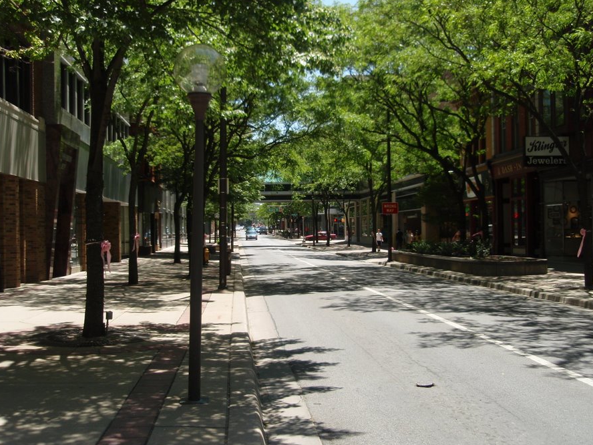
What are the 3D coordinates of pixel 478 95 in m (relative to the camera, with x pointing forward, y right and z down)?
(24.79, 6.99, -4.88)

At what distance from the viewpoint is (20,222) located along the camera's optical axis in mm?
19030

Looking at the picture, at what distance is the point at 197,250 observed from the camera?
6250mm

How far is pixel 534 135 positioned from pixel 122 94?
16983mm

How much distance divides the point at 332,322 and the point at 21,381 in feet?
21.5

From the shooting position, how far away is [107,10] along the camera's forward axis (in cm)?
880

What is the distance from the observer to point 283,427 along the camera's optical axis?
6021 millimetres

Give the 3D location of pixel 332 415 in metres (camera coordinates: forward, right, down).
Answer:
(6.37, 0.35, 1.90)

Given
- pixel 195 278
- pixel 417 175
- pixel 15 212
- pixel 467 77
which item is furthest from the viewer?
pixel 417 175

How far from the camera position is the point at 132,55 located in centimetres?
1271

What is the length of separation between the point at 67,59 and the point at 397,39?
11.2 meters

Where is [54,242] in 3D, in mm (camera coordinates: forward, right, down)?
(21980, -8200, 669)

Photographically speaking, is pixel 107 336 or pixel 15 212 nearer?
pixel 107 336

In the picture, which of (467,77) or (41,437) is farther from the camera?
(467,77)

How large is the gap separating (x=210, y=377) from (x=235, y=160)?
69.9 feet

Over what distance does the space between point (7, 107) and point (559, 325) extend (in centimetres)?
1421

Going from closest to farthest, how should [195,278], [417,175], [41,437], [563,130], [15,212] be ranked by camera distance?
[41,437], [195,278], [15,212], [563,130], [417,175]

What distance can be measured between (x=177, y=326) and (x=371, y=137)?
1999cm

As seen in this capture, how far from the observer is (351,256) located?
41.0 m

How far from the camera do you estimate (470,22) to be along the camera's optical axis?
17.5 m

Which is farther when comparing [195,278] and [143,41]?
[143,41]

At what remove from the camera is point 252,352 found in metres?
9.71

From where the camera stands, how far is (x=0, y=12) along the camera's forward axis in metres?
8.51
